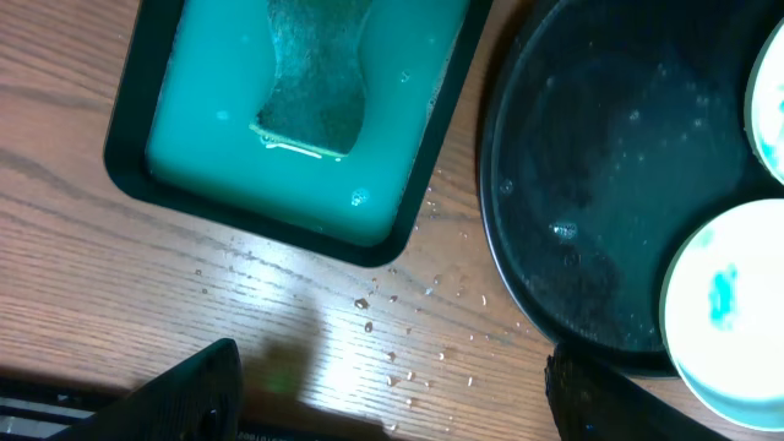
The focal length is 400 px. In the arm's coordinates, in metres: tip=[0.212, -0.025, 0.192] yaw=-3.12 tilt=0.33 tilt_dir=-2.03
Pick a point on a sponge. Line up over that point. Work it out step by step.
Sponge: at (316, 85)
Where the gripper would land: (350, 224)
Error right in the image ≈ -0.022 m
Error up in the image ≈ 0.091 m
Image right, in the arm's axes = (cos(yaw), sin(yaw)) = (cos(-3.12), sin(-3.12)) = (-1.000, -0.022)
Image up, in the arm's axes = (-sin(yaw), cos(yaw)) = (0.022, -1.000)
Move = error right × image right + error up × image up = -0.022 × (-1.000, -0.022) + 0.091 × (0.022, -1.000) = (0.024, -0.091) m
Target = tip + move = (0.212, -0.025) + (0.024, -0.091) = (0.236, -0.116) m
Length of the move = √(0.024² + (-0.091)²) = 0.094 m
Lined up to begin with (within 0.02 m)? 0.094 ≥ 0.02, so no
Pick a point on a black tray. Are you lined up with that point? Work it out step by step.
Black tray: at (599, 159)
Where the gripper would land: (350, 224)
Error right in the image ≈ 0.193 m
Error up in the image ≈ 0.049 m
Image right, in the arm's axes = (cos(yaw), sin(yaw)) = (cos(-3.12), sin(-3.12)) = (-1.000, -0.022)
Image up, in the arm's axes = (-sin(yaw), cos(yaw)) = (0.022, -1.000)
Move = error right × image right + error up × image up = 0.193 × (-1.000, -0.022) + 0.049 × (0.022, -1.000) = (-0.192, -0.053) m
Target = tip + move = (0.212, -0.025) + (-0.192, -0.053) = (0.020, -0.078) m
Length of the move = √((-0.192)² + (-0.053)²) = 0.199 m
Lined up (within 0.02 m)? 0.199 ≥ 0.02, so no
